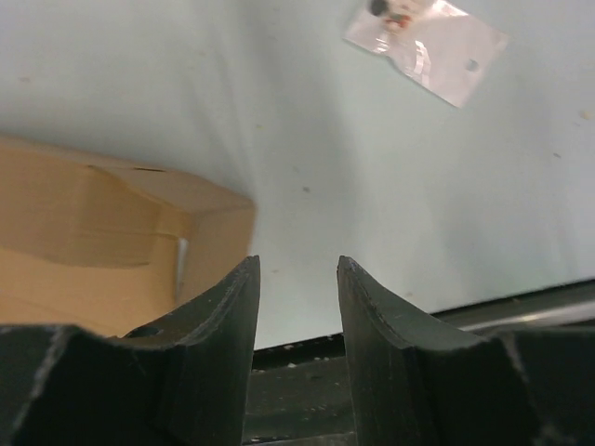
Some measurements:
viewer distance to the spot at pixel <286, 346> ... 10.8 in
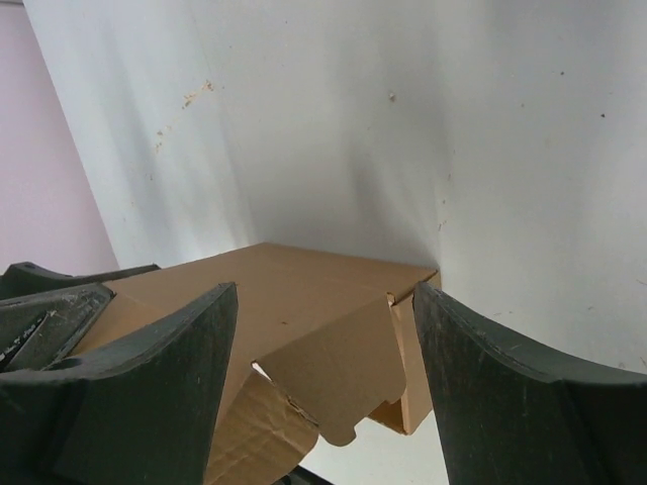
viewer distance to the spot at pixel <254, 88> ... 13.2 in
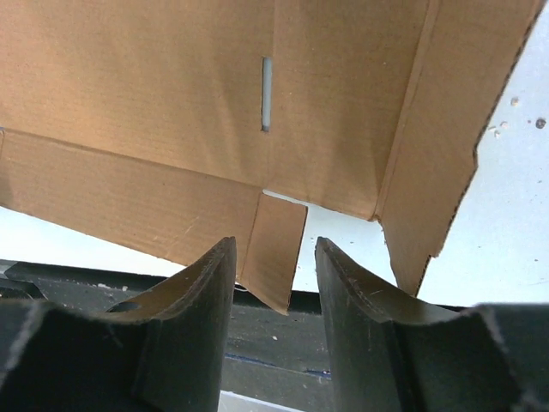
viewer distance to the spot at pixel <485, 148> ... 4.6 in
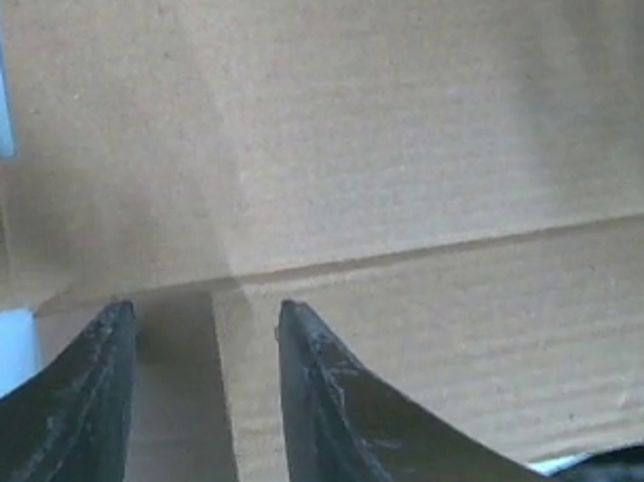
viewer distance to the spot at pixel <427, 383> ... 7.0 in
